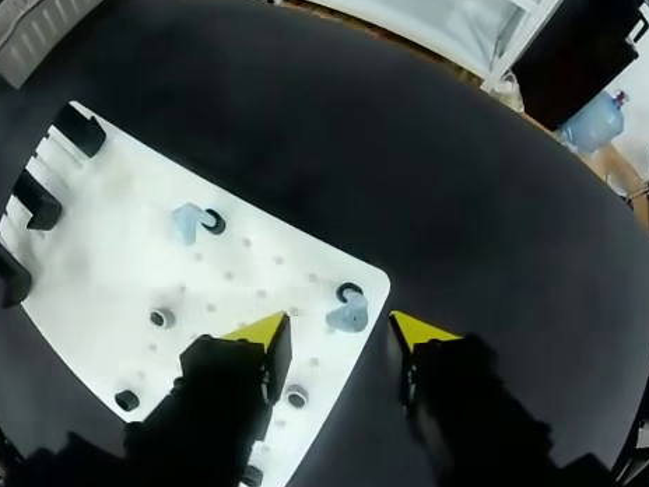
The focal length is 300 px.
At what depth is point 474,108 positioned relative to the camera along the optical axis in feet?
0.647

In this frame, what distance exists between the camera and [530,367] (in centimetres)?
15.6

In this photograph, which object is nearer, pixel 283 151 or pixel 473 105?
pixel 283 151

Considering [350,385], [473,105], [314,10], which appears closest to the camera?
[350,385]

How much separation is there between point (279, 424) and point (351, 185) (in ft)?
0.473

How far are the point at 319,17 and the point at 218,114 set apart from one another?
0.446ft

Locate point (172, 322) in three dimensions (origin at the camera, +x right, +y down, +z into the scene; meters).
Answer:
(-0.082, 0.045, 0.142)

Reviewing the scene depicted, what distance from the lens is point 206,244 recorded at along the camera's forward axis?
155 millimetres

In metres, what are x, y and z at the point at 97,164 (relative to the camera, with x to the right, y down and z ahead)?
(-0.162, -0.049, 0.158)

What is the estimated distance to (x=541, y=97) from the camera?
99.9 cm

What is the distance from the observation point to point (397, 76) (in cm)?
19.7

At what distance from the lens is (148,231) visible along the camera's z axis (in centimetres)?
15.3

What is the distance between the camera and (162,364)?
138 mm

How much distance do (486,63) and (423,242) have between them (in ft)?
4.309

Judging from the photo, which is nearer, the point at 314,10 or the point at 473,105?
the point at 473,105

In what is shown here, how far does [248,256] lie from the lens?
156 millimetres

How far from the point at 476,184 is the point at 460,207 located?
24mm

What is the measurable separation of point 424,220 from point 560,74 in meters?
1.372

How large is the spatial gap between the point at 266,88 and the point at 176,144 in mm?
73

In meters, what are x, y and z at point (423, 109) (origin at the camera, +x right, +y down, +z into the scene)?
(0.071, -0.097, 0.192)

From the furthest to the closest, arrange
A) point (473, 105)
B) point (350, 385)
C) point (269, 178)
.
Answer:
point (473, 105), point (269, 178), point (350, 385)

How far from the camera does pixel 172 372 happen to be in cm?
13.8
